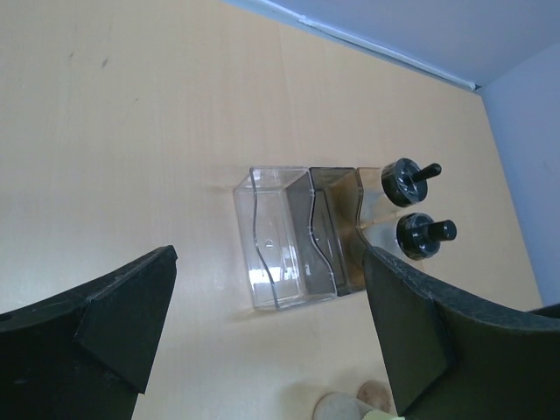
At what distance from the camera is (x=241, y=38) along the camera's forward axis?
511 mm

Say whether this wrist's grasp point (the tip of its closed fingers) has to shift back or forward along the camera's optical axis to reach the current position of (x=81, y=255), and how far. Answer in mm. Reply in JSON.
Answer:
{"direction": "forward", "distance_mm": 183}

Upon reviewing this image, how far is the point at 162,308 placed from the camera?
134 millimetres

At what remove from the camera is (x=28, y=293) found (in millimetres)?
304

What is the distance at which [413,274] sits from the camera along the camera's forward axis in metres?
0.106

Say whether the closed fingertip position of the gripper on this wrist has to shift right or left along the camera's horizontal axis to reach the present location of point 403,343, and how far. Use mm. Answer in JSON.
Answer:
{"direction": "right", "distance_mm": 43}

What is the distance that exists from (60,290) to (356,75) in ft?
1.853

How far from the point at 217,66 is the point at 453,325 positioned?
0.479 metres

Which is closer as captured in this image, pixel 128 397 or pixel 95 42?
pixel 128 397

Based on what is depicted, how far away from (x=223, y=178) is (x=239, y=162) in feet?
0.113

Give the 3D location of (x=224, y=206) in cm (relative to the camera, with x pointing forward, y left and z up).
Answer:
(42.4, 7.2, 1.1)

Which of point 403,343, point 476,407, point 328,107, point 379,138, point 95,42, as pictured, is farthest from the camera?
point 379,138

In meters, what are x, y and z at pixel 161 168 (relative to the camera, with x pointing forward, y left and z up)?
(0.396, 0.140, 0.054)

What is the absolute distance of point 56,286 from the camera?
1.035 ft

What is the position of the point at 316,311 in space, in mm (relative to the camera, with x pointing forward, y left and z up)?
(448, -44, -127)

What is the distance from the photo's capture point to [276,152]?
48.5 cm

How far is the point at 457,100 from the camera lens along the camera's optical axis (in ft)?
2.587

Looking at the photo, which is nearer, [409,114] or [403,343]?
[403,343]

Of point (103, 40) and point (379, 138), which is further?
point (379, 138)

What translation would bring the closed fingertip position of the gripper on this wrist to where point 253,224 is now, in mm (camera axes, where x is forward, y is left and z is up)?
(287, 31, 4)

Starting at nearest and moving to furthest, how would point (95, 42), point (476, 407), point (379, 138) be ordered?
point (476, 407) < point (95, 42) < point (379, 138)

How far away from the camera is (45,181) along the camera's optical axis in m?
0.334

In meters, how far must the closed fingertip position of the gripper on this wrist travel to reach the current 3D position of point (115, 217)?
0.268

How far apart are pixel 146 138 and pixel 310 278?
26.8cm

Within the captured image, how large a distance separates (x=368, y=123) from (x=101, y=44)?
1.382ft

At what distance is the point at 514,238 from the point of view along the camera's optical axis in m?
0.748

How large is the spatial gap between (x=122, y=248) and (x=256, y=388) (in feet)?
0.697
